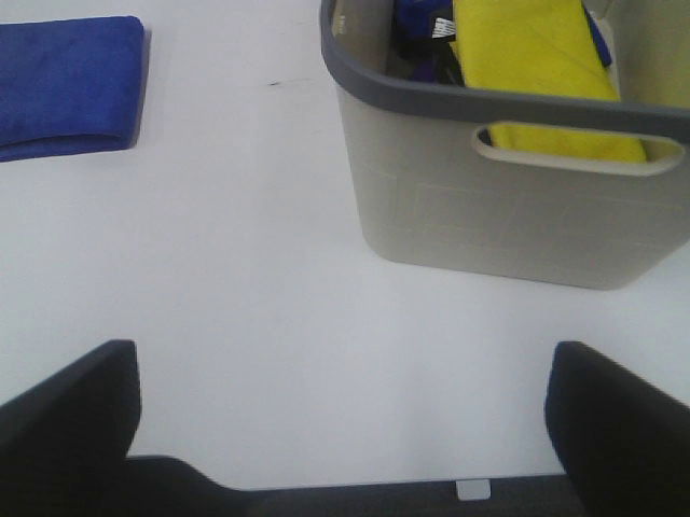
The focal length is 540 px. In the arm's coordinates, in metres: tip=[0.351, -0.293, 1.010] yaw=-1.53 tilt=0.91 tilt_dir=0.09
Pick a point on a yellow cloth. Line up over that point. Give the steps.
Yellow cloth: pixel (535, 58)
Spot straight below the gripper: (361, 501)
Gap right in the picture ~ 0.149 m
Gap up in the picture ~ 0.319 m
Picture right, in the arm's axes = (cos(yaw), sin(yaw)) = (cos(-1.53), sin(-1.53)) = (0.041, -0.999)
Picture up, in the arm's axes = (-sin(yaw), cos(yaw)) = (0.999, 0.041)
Move = gap right * picture right + gap up * picture up = 0.149 * (0.041, -0.999) + 0.319 * (0.999, 0.041) = (0.325, -0.136) m
Target = tip + move = (0.351, -0.293) + (0.325, -0.136) = (0.676, -0.429) m
Length of the move = sqrt(0.325**2 + (-0.136)**2) = 0.352 m
Already lined up (within 0.02 m)? 0.352 >= 0.02, so no
